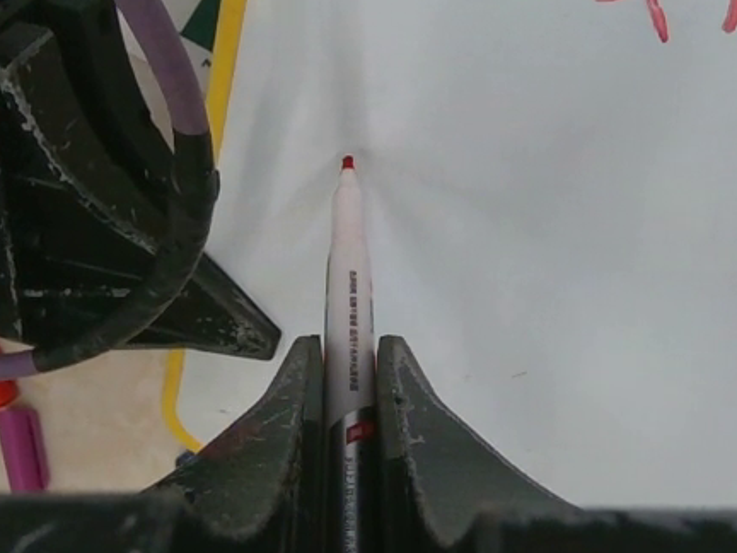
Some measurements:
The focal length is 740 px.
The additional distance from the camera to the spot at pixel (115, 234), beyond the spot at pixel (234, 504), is fourteen centimetres.
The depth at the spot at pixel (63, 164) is nineteen centimetres.
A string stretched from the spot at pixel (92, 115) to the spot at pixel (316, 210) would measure seven centimetres.
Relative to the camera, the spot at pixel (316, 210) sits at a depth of twenty-one centimetres.
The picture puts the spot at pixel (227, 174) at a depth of twenty-one centimetres.
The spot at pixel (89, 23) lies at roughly twenty centimetres from the camera.
